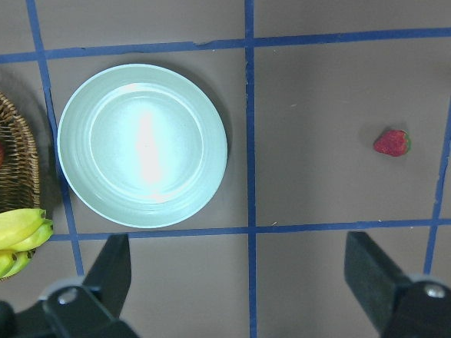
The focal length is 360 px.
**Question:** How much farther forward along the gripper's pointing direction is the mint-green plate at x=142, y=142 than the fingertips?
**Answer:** 27.2 cm more.

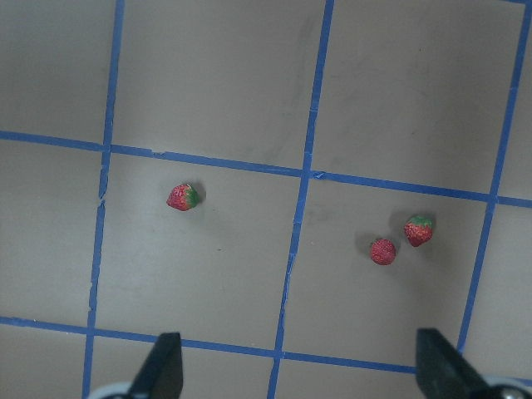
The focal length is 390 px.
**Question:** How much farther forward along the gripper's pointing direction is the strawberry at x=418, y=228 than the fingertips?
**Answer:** 29.9 cm more.

